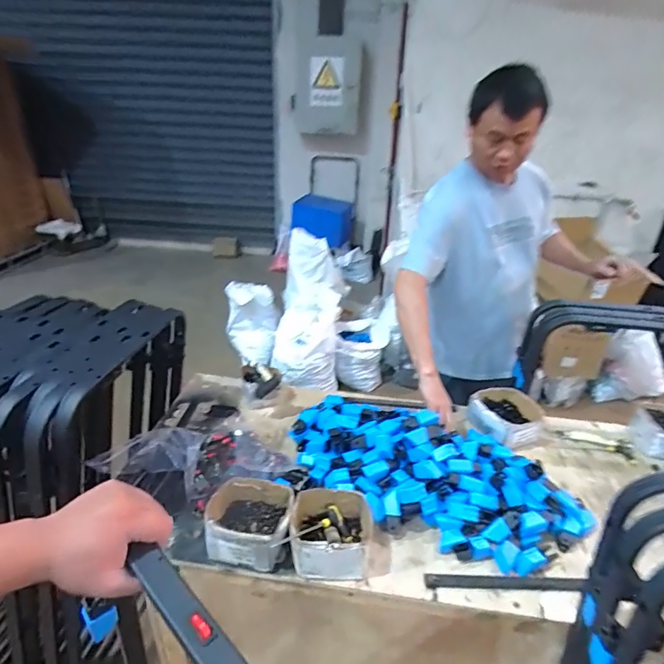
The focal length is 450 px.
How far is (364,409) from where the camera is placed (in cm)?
119.2

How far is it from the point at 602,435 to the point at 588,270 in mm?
533

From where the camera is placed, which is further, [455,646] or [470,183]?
[470,183]

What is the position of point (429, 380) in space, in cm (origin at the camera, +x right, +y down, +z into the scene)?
(24.5, 12.2, 114.6)

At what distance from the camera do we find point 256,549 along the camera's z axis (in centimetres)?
82.3

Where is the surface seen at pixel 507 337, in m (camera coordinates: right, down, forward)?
(0.565, 0.017, 1.463)

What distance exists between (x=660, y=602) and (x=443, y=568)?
15.29 inches

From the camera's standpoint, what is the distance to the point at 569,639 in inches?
30.73

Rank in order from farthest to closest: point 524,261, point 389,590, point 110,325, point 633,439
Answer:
point 524,261 > point 633,439 > point 110,325 > point 389,590

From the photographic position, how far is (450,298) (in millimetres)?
1391

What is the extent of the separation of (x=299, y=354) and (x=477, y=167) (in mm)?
1623

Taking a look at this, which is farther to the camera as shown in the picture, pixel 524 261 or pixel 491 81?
pixel 524 261

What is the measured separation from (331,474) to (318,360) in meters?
1.497

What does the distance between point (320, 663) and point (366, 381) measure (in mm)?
1893

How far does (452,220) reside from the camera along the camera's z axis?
1265mm

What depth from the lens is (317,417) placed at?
118.7cm

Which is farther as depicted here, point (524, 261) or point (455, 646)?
point (524, 261)

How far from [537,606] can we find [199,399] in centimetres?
97.3

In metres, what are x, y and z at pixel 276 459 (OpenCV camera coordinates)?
(-0.130, 0.298, 1.062)

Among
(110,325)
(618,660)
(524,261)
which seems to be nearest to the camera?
(618,660)

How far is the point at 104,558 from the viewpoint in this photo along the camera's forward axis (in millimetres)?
435

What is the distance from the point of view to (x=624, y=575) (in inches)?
25.20

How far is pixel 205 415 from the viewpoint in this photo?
125.6 cm
